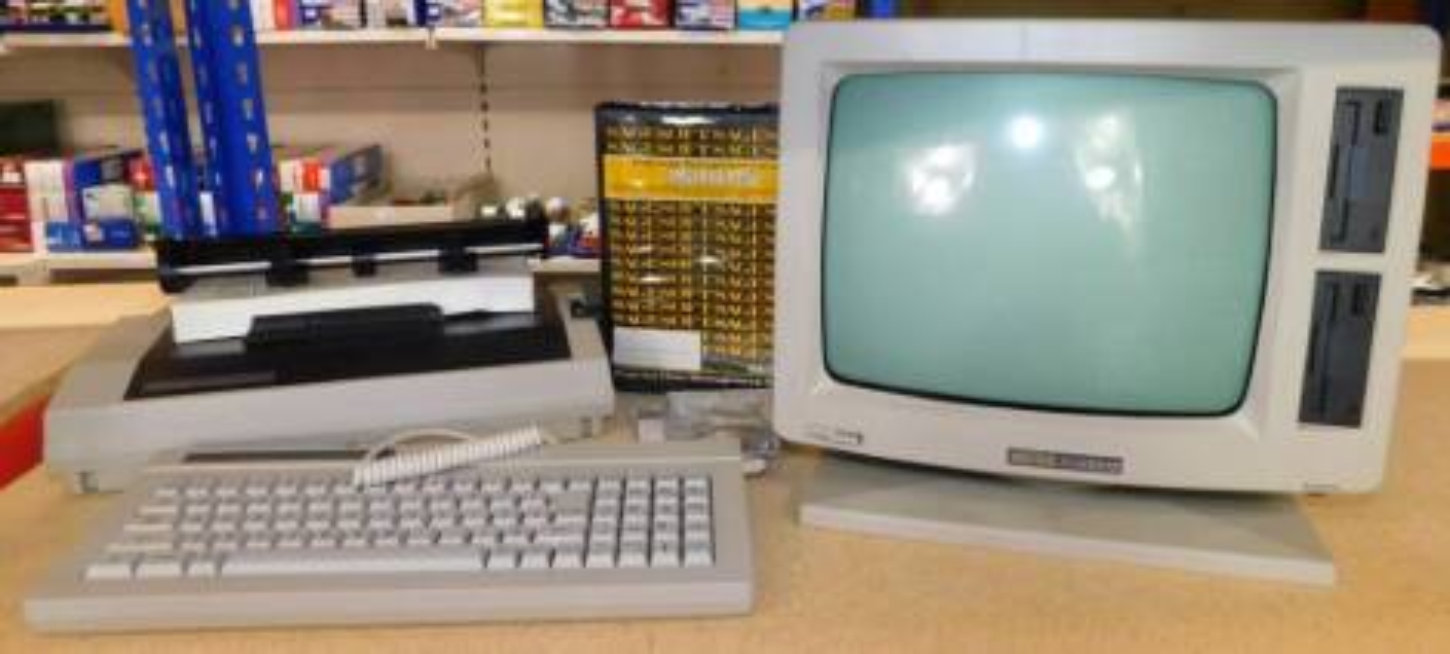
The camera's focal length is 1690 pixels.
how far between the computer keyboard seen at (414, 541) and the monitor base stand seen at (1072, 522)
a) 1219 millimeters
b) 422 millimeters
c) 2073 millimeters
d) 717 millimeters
b
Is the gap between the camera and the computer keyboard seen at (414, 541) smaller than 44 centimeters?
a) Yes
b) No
b
